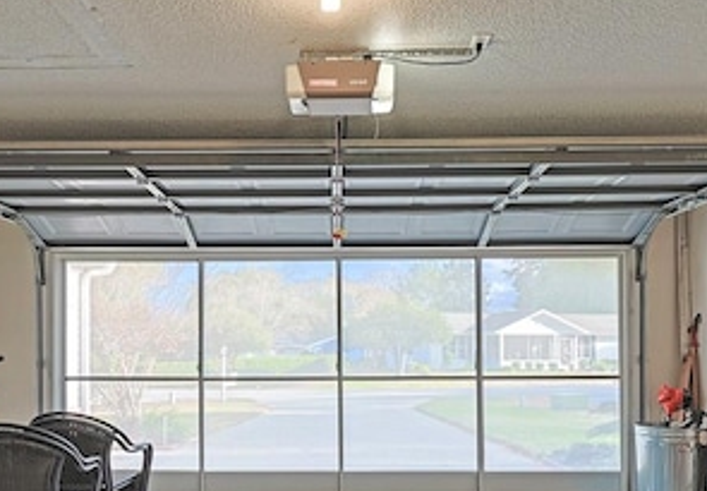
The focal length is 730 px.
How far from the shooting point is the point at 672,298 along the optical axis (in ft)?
21.5

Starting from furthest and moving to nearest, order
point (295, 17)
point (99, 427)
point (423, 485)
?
point (423, 485), point (99, 427), point (295, 17)

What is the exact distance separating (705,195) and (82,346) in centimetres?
534

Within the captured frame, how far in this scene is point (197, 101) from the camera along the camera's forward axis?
13.3ft

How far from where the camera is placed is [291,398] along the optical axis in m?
6.57

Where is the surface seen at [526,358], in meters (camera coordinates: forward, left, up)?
(6.58, -1.56, -1.04)

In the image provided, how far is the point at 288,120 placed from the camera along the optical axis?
4404 mm

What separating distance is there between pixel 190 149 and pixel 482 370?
11.3ft

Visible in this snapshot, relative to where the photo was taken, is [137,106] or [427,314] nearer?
[137,106]

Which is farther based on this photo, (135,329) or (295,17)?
(135,329)

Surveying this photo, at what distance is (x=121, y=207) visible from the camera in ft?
19.3

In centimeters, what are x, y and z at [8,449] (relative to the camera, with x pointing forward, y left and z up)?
(354, 172, -102)

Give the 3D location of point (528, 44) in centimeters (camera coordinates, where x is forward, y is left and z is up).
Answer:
(332, -75, 85)

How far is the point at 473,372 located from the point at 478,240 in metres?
1.18

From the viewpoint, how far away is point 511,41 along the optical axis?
10.8ft

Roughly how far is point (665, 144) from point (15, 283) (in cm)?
545

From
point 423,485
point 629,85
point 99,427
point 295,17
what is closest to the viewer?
point 295,17

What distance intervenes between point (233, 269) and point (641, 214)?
3.56 metres

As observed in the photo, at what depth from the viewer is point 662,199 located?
574 cm

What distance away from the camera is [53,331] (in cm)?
659

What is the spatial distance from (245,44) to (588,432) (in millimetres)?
4795

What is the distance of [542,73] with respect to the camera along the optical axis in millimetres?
3639
